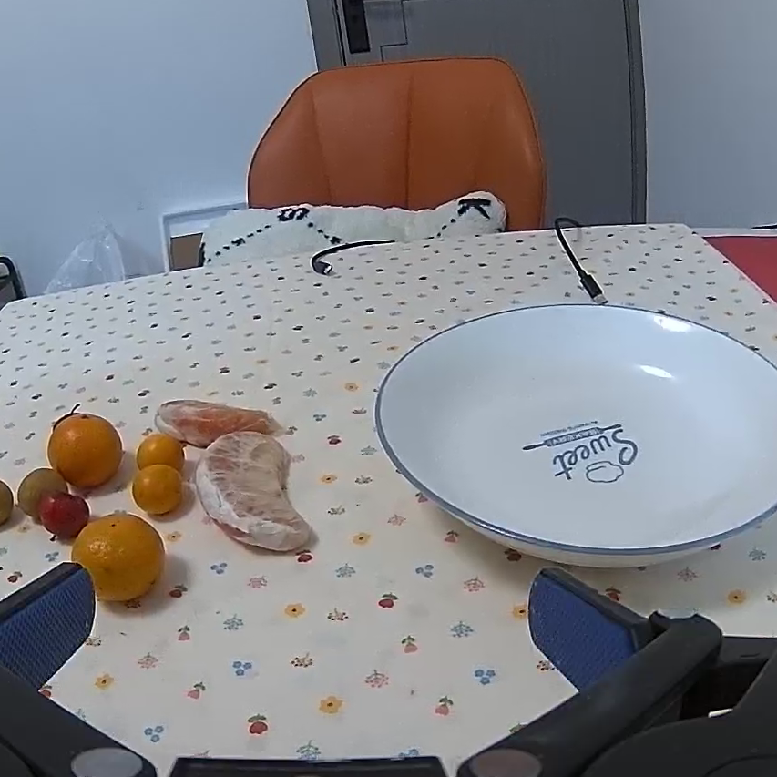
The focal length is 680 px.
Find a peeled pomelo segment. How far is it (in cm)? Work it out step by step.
Location: (240, 479)
Opposite edges: (203, 509), (285, 485)
Size in the image = √((285 − 203)² + (509 − 485)²) = 85 px
Actual size ≈ 4.1 cm
Depth = focal length × actual size ÷ size in the image = 680 × 4.1 ÷ 85 = 32.8 cm
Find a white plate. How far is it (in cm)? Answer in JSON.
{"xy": [585, 434], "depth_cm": 32.1}
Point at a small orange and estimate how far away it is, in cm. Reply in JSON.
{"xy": [159, 483], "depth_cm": 32.1}
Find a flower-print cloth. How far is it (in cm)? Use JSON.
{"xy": [387, 639], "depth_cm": 24.2}
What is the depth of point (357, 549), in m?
0.29
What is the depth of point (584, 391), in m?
0.35
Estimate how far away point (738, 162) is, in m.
1.16
